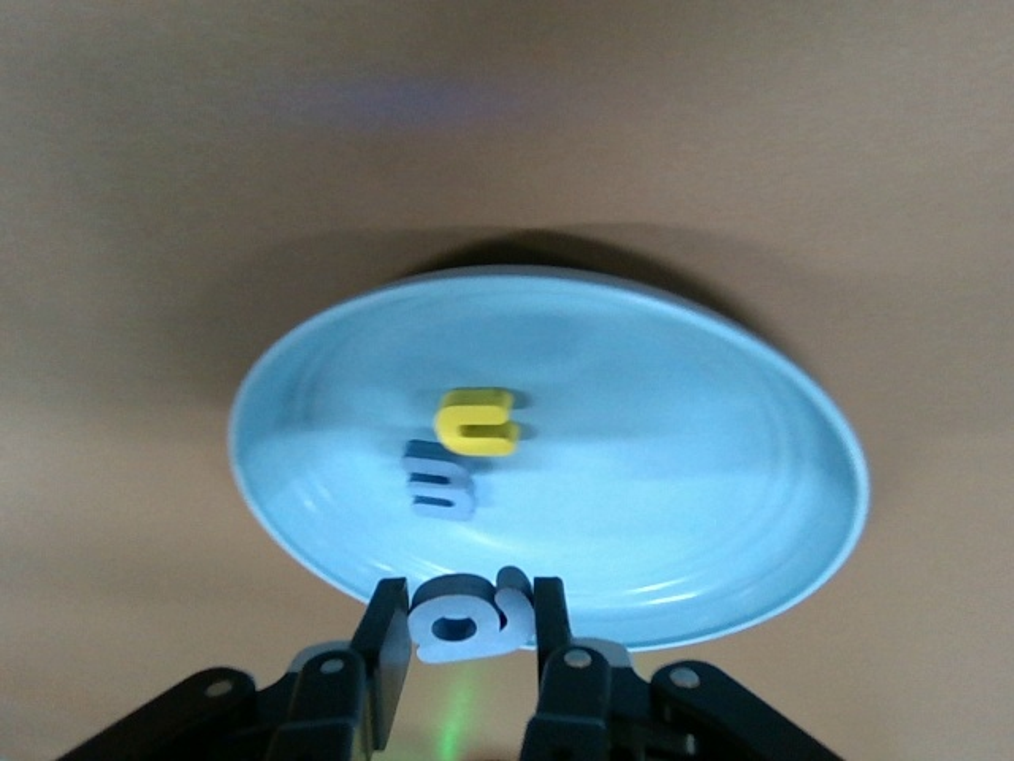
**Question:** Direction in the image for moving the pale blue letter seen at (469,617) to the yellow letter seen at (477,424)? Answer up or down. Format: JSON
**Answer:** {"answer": "up"}

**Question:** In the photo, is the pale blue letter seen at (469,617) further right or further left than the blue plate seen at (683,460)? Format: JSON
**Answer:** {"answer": "left"}

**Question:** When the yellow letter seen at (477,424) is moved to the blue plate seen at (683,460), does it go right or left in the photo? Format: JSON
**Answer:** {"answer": "right"}

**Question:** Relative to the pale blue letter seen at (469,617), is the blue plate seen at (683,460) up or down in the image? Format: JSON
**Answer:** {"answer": "up"}

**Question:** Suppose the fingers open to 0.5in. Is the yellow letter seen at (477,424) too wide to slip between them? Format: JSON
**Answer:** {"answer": true}

